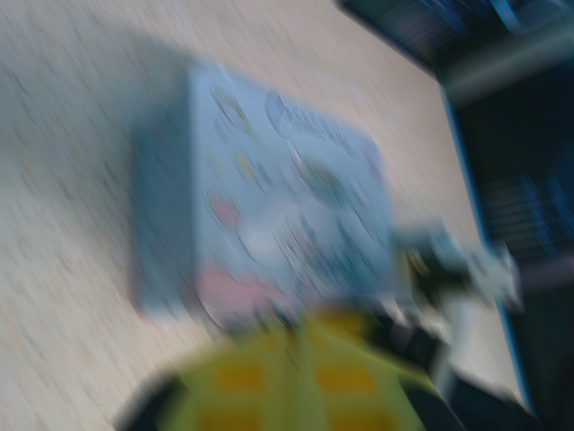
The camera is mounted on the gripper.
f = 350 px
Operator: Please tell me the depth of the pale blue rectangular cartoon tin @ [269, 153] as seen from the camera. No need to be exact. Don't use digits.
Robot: Nineteen centimetres.
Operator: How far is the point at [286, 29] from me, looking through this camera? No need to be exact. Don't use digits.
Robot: Thirty-seven centimetres.
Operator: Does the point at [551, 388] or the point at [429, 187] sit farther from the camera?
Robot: The point at [551, 388].
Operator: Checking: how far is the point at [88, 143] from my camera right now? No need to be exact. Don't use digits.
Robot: Twenty centimetres.
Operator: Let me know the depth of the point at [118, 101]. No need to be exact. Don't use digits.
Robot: Twenty-two centimetres.
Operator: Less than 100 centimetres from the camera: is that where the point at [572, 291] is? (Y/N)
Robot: Y.
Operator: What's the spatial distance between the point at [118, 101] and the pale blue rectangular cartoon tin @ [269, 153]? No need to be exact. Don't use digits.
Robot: Eleven centimetres.
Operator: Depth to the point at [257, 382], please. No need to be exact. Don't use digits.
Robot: Seven centimetres.
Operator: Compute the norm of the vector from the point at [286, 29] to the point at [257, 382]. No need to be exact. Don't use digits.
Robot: Thirty-eight centimetres.
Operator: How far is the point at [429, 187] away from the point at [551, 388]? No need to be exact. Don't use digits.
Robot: Forty-seven centimetres.
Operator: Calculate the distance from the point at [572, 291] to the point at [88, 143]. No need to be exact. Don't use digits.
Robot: Seventy-eight centimetres.
